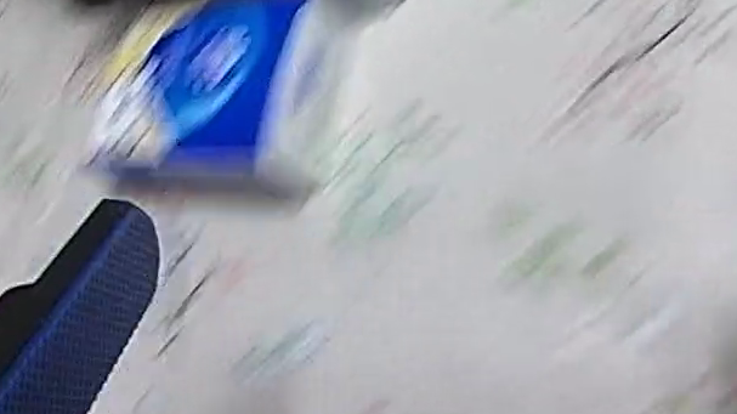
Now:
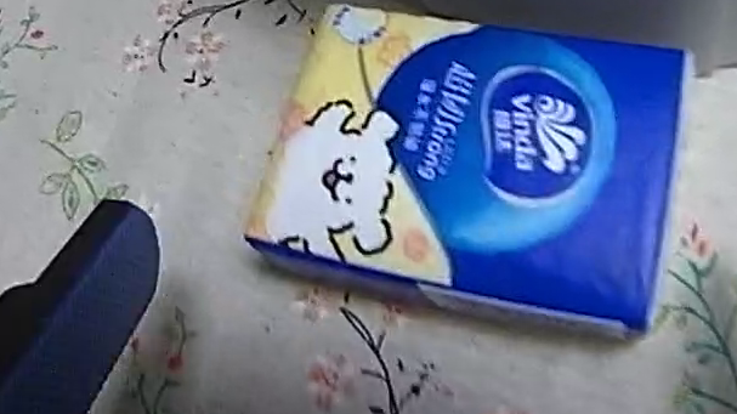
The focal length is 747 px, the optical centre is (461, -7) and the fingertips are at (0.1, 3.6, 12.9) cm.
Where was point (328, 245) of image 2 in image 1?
[111, 156]
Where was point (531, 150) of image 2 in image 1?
[210, 69]
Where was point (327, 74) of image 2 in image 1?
[121, 60]
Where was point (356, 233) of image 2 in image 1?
[118, 147]
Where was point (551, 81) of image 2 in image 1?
[234, 26]
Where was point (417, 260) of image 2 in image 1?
[148, 156]
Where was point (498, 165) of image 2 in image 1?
[190, 84]
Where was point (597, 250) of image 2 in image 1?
[239, 121]
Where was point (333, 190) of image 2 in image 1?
[112, 124]
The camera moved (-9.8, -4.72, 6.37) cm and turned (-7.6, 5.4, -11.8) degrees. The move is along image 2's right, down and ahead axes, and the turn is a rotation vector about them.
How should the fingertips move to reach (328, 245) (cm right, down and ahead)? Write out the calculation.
Same point in image 1: (111, 156)
Lens distortion: too large to triangulate
Estimated depth ≈ 12.3 cm
Right of the camera ≈ -2.3 cm
Down from the camera ≈ 4.4 cm
From the fingertips = (right, down, depth) - fingertips = (-2.3, 4.4, 12.3) - (0.1, 3.6, 12.9) = (-2.4, 0.8, -0.6) cm
Would the fingertips close on that exact spot? maybe
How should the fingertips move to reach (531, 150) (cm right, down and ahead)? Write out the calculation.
Same point in image 1: (210, 69)
Lens distortion: small
Without the rotation = (210, 69) rotated by (7.6, -5.4, 11.8) degrees = (129, -91)
Disparity in x = 129 - 531 = -402 px
Pixels from centre = 129 - 461 = -332 px
Depth = (focal length · move right - pixels from centre · move ahead) / disparity = (747 · (-9.8) - (-332) · 6.37) / (-402) = (-7320.6 - (-2114.84)) / (-402) = -5205.76 / (-402) = 12.9 cm
Right of the camera = (x - centre x) · depth / focal length = (531 - 461) · 12.9 / 747 = 1.2 cm
Down from the camera = (y - centre y) · depth / focal length = (150 - (-7)) · 12.9 / 747 = 2.7 cm
From the fingertips = (right, down, depth) - fingertips = (1.2, 2.7, 12.9) - (0.1, 3.6, 12.9) = (1.1, -0.9, 0.0) cm
Would the fingertips close on that exact spot? yes
